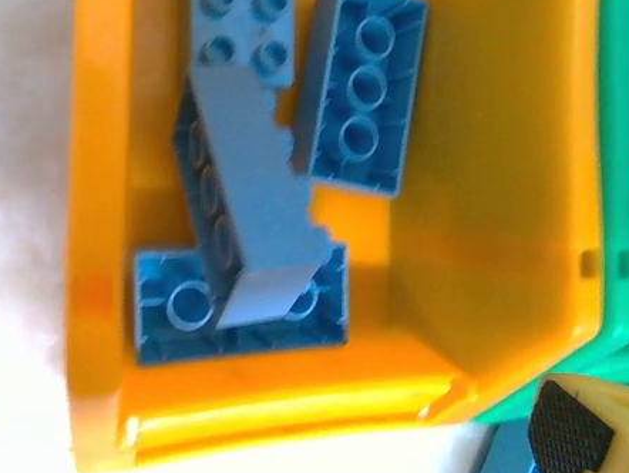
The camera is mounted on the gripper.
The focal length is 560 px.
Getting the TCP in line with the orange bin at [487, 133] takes 64 mm to the right and 19 mm up.
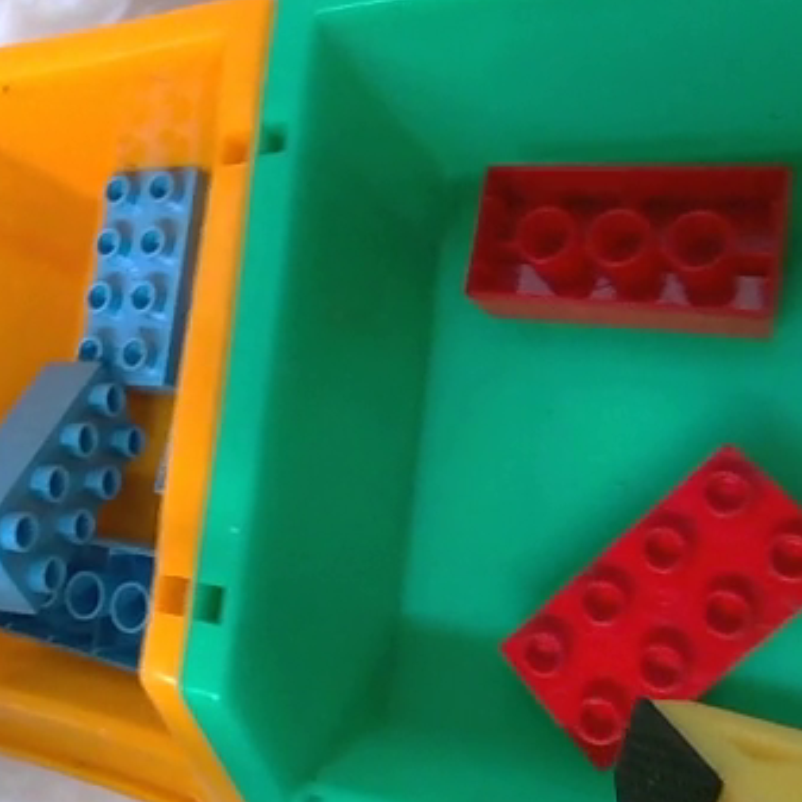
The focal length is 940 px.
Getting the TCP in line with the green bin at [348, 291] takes 13 mm to the right and 6 mm up.
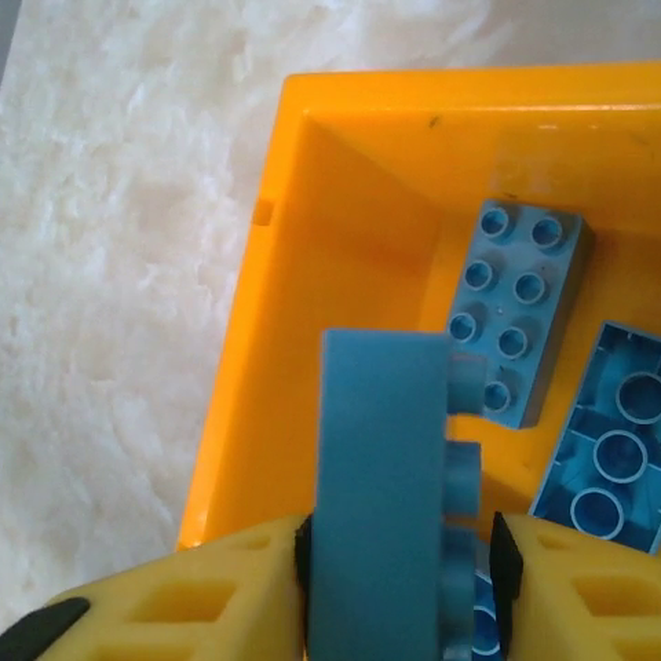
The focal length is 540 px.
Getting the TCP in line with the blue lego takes 4 mm to the left and 19 mm up.
